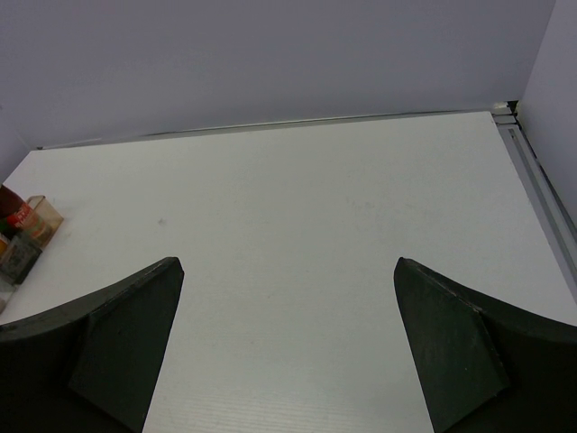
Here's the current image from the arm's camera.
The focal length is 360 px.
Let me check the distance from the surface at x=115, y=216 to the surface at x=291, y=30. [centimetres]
48.7 centimetres

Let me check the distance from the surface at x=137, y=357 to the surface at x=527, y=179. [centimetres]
65.6 centimetres

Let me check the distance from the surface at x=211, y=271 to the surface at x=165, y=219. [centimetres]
16.4 centimetres

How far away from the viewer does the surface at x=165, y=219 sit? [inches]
25.7 inches

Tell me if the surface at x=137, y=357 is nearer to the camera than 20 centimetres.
Yes

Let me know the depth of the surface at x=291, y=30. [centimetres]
65.6 centimetres

